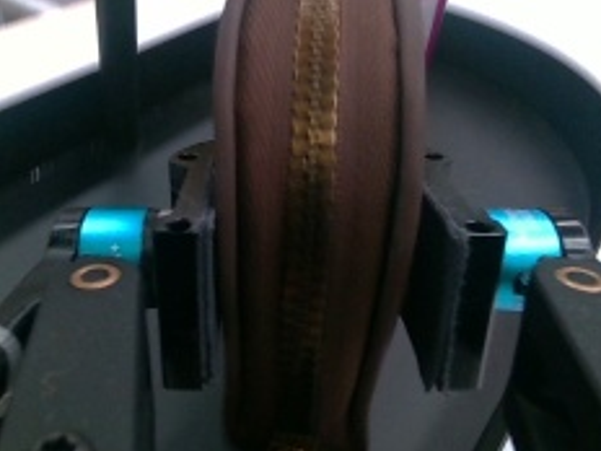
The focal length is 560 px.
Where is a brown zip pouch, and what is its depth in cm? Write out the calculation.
Position in the image: (319, 58)
Edge pixels: (218, 211), (418, 211)
Size in pixels = 418 − 218 = 200 px
True size ≈ 2.8 cm
Distance from the camera = focal length × true size / size in pixels = 560 × 2.8 / 200 = 7.8 cm
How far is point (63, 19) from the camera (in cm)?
30.3
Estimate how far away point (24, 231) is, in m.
0.170
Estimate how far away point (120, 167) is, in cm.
19.5
